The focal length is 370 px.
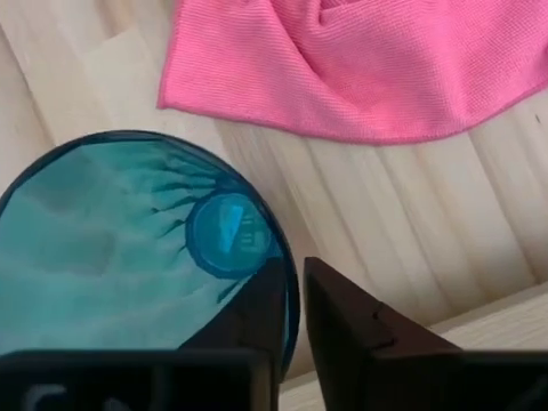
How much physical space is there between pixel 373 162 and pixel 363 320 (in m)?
0.188

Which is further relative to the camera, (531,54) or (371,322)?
(531,54)

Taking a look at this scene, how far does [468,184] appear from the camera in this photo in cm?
23.8

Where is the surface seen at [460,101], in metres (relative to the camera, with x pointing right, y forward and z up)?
(0.113, 0.228, 0.063)

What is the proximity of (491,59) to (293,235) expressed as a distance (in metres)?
0.161

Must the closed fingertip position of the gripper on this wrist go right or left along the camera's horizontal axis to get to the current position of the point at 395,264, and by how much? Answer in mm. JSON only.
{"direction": "right", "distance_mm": 71}

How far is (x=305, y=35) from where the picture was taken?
0.225 m

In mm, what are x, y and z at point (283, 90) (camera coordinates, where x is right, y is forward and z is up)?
(6, 237, 72)

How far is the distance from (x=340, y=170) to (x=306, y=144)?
2.8cm

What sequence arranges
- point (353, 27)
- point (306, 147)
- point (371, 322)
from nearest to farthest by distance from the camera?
point (371, 322) < point (353, 27) < point (306, 147)

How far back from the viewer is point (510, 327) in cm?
19.7

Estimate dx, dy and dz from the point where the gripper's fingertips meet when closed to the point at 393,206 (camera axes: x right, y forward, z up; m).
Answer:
(0.069, 0.133, 0.019)

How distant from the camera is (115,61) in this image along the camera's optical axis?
0.256 metres

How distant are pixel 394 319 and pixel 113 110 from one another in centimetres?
24.7

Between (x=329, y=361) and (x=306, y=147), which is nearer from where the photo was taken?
(x=329, y=361)

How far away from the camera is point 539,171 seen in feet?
0.769

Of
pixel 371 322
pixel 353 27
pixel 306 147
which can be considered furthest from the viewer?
pixel 306 147

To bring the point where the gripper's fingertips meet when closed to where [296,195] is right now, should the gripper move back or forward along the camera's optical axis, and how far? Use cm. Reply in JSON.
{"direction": "forward", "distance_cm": 13.9}

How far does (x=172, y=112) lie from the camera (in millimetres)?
254

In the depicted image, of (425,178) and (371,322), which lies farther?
(425,178)

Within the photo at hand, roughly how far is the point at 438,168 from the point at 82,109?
0.245 m

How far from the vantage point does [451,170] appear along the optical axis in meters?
0.239

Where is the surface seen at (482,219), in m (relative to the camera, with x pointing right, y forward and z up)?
(0.131, 0.238, -0.009)

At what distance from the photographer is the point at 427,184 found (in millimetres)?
240

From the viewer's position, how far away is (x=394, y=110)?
234 millimetres

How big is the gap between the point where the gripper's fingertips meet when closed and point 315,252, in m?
0.140

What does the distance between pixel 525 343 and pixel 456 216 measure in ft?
0.261
